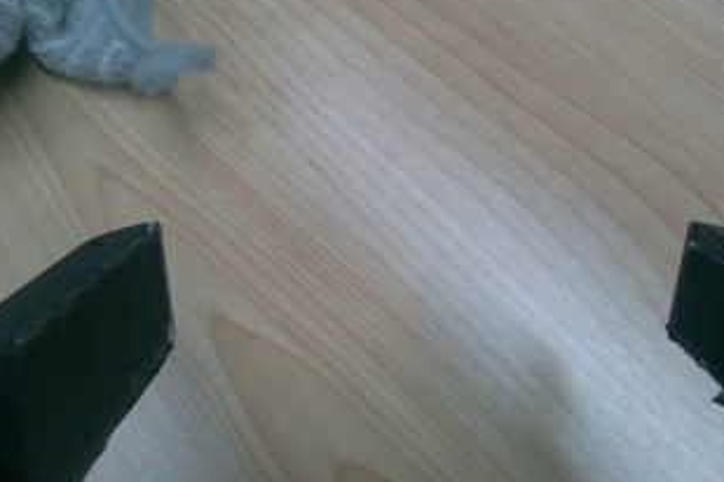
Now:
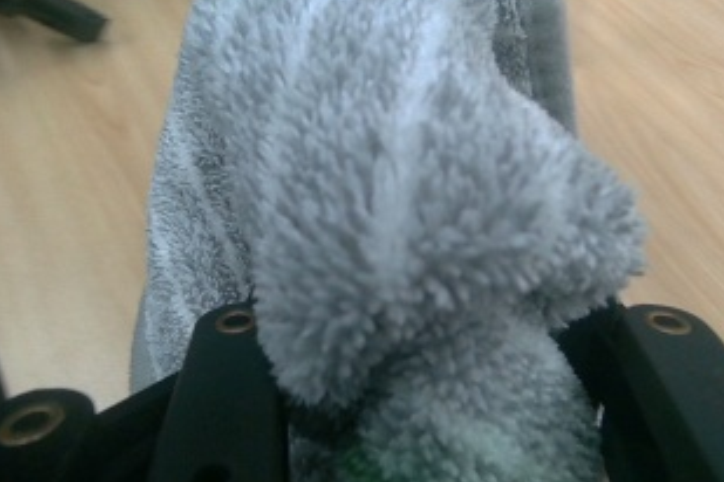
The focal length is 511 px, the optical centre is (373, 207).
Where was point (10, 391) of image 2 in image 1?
out of view
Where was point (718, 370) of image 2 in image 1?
on the gripper
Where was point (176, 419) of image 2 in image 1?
on the gripper
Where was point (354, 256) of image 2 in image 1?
out of view
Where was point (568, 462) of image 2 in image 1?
out of view
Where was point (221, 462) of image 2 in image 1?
on the gripper
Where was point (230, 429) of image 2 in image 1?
on the gripper
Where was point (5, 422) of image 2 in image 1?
on the gripper
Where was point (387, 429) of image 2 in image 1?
out of view
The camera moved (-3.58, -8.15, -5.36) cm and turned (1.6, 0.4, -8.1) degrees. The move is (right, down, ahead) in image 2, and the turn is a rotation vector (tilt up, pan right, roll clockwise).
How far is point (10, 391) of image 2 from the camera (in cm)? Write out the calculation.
Same point in image 1: out of view, so can't triangulate
Depth ≈ 22.6 cm
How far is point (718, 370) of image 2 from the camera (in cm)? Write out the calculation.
Same point in image 1: it moves with the camera, so can't triangulate
Depth ≈ 6.1 cm
